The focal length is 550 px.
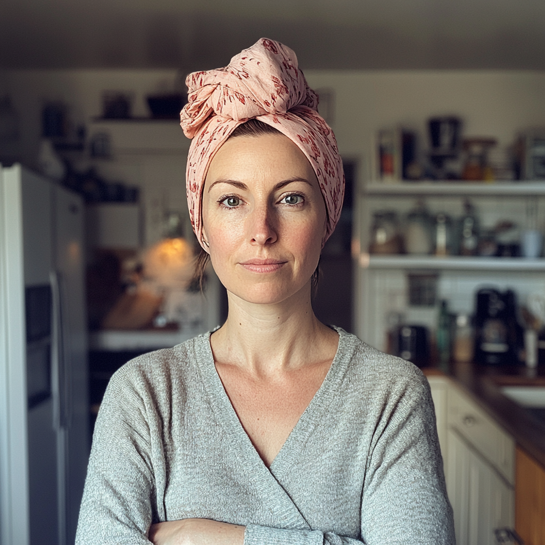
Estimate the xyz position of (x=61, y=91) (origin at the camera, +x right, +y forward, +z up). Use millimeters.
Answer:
(-1464, 3803, 1254)

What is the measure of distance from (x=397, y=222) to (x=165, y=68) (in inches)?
74.8

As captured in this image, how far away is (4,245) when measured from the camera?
2344mm

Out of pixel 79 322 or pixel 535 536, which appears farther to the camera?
pixel 79 322

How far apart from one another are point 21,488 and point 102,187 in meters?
2.16

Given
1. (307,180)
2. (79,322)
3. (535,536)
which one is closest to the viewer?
(307,180)

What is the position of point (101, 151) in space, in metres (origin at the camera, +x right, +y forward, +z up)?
(-1.19, 3.84, 0.85)

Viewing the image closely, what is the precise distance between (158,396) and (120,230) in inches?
123

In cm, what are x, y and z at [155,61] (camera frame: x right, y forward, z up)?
(-77, 360, 139)

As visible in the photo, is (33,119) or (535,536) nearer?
(535,536)

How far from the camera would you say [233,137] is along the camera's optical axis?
0.90m

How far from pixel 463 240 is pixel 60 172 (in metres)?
2.54

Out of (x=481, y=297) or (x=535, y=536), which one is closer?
(x=535, y=536)

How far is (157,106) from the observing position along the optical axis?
3.71 meters

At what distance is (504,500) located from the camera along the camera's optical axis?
2.14 m

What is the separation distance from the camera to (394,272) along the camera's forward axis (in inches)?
149

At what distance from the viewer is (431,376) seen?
310 cm

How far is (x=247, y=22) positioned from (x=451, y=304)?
2231 millimetres

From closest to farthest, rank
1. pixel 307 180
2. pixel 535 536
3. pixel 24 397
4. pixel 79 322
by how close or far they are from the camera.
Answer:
pixel 307 180
pixel 535 536
pixel 24 397
pixel 79 322

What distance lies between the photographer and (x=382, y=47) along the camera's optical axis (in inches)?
130

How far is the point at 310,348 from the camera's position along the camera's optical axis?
3.33 feet

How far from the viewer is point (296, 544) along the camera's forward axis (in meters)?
0.82

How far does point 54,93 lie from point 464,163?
285 centimetres
